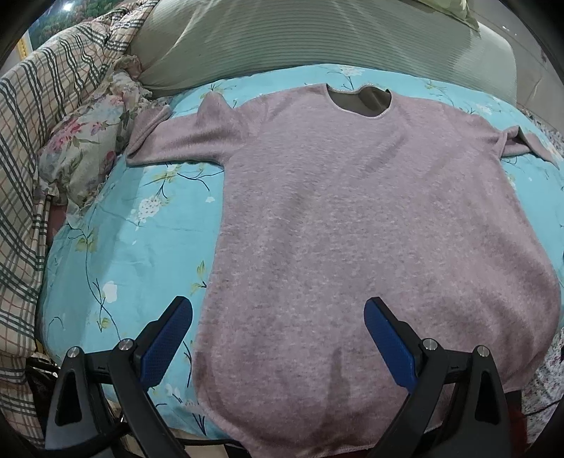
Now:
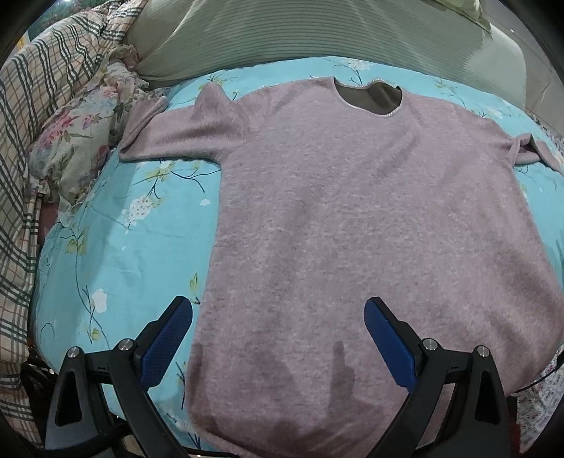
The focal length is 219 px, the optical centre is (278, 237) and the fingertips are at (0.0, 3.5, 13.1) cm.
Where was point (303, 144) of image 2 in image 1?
[297, 146]
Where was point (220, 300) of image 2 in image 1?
[225, 281]
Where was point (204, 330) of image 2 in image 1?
[210, 308]
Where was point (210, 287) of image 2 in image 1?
[216, 270]
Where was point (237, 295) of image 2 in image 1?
[240, 276]
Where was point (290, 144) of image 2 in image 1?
[285, 147]
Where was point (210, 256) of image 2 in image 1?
[215, 244]
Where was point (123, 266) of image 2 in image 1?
[133, 259]
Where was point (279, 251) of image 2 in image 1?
[276, 236]
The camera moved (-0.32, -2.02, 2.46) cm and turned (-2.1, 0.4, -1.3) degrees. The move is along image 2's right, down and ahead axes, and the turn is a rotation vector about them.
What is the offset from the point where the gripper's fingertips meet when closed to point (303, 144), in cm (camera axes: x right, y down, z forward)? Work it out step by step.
In image 1: (297, 146)
Lens distortion: small
Without the rotation = (297, 146) rotated by (2.1, -0.4, 1.3) degrees = (298, 137)
Disparity in y = 137 - 144 = -7 px, too small to triangulate
Estimated depth ~ 26.2 cm
Right of the camera ~ 3.3 cm
Down from the camera ~ -11.9 cm
From the fingertips = (right, down, depth) - fingertips = (3.3, -11.9, 26.2) - (0.0, 3.5, 13.1) = (3.3, -15.4, 13.1) cm
Would the fingertips close on that exact spot? no
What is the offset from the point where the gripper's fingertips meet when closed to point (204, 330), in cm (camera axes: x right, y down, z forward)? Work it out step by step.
In image 1: (210, 308)
Lens distortion: too large to triangulate
Estimated depth ~ 16.4 cm
Right of the camera ~ -6.2 cm
Down from the camera ~ 7.8 cm
From the fingertips = (right, down, depth) - fingertips = (-6.2, 7.8, 16.4) - (0.0, 3.5, 13.1) = (-6.2, 4.3, 3.3) cm
Would the fingertips close on that exact spot? no
